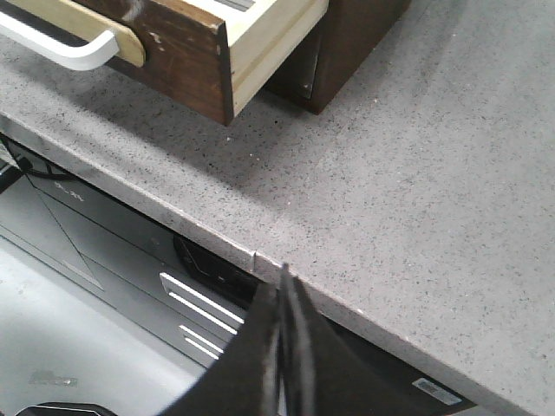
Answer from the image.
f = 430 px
nearer to lens (the spot at pixel column 426, row 44 / the spot at pixel column 298, row 174): the spot at pixel column 298, row 174
nearer to lens (the spot at pixel column 371, row 59 / the spot at pixel column 118, row 307): the spot at pixel column 371, row 59
nearer to lens (the spot at pixel column 54, row 280 / the spot at pixel column 362, row 347): the spot at pixel column 362, row 347
the spot at pixel column 54, row 280 to the spot at pixel column 298, row 174 straight line: 109.9 cm
